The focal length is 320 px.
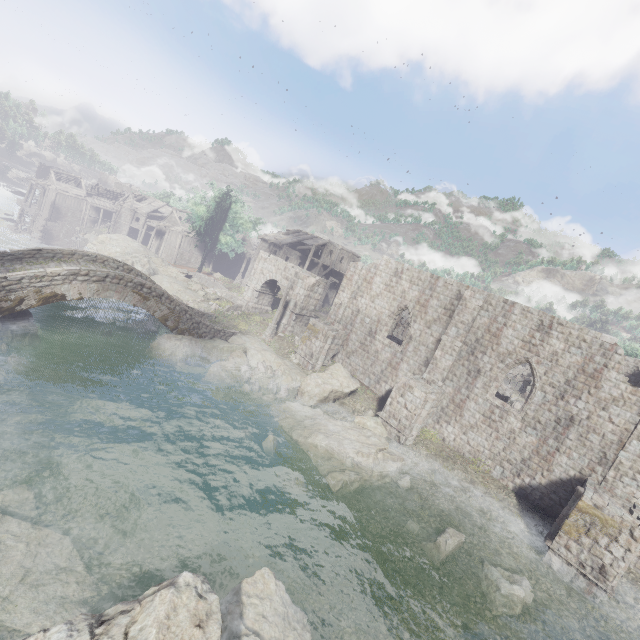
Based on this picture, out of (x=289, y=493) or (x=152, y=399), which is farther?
(x=152, y=399)

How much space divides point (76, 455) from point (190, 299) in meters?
22.2

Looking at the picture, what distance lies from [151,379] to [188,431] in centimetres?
503

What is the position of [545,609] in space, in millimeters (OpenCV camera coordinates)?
(8555, 10983, 12141)

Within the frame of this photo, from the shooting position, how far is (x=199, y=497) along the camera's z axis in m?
12.2

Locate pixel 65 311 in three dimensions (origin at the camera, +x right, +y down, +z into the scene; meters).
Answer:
(-18.39, -0.61, 23.12)

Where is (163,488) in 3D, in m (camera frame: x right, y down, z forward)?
(-5.90, 6.36, 12.07)

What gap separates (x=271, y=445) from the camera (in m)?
16.2

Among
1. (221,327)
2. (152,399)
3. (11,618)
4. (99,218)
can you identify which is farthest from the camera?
(99,218)

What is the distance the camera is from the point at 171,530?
10.6 metres

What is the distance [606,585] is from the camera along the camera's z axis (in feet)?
42.4

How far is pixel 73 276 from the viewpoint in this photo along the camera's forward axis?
674 inches

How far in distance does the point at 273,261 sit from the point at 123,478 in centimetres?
2344

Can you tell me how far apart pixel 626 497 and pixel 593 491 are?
3.08m

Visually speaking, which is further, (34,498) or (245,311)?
(245,311)

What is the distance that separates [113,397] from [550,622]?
67.1ft

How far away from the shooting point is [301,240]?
42500 mm

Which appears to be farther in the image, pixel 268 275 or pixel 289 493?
pixel 268 275

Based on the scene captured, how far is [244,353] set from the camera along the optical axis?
991 inches

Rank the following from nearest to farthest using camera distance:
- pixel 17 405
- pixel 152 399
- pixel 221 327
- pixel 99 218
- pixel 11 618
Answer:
1. pixel 11 618
2. pixel 17 405
3. pixel 152 399
4. pixel 221 327
5. pixel 99 218

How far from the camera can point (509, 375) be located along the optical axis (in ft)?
137

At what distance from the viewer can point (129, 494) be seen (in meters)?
11.3

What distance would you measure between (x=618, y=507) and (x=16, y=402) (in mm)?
25822
